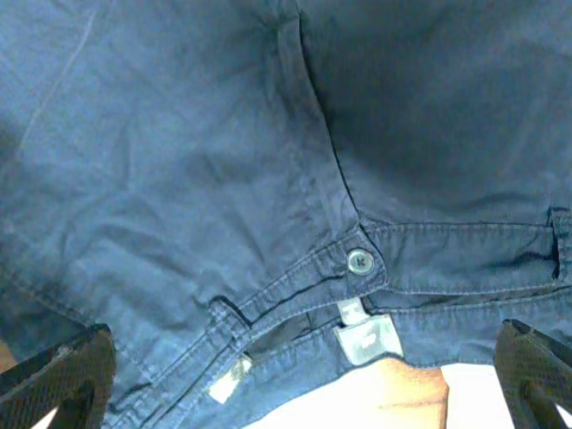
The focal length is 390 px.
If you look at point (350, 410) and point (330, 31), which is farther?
point (350, 410)

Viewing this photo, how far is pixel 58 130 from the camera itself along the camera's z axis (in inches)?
9.97

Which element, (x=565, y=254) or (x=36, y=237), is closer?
(x=565, y=254)

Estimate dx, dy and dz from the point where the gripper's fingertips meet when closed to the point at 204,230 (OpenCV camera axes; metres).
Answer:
(-0.055, -0.024, 0.155)

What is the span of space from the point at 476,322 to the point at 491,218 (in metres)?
0.064

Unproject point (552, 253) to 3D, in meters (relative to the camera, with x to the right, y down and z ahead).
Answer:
(0.154, 0.022, 0.215)

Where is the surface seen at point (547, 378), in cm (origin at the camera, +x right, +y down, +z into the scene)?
(5.1, 3.2, 7.2)

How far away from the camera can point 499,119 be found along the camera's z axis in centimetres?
21.1

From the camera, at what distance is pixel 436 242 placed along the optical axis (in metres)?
0.225

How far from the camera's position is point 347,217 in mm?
232

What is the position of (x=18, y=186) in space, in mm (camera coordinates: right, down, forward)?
(-175, -18, 259)

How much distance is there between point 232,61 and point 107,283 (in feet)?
0.533

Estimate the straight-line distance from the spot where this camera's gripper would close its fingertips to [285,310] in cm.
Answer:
14.7

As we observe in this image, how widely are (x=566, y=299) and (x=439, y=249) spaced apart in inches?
3.19

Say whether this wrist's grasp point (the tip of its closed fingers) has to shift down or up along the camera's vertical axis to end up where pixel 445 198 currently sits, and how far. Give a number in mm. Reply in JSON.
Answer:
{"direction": "up", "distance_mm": 44}

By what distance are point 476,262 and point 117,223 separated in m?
0.224

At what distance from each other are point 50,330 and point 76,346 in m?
0.218

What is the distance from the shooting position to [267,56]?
23.6cm

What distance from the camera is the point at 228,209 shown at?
246 mm

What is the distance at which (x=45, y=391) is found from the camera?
0.074 metres

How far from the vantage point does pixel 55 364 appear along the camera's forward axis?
7.6 centimetres

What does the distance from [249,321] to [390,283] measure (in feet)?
0.299

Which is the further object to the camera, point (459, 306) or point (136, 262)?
point (136, 262)

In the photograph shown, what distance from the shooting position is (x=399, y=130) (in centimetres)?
22.2

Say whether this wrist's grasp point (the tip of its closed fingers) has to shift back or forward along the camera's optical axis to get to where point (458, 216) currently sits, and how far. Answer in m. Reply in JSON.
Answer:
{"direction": "forward", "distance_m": 0.126}
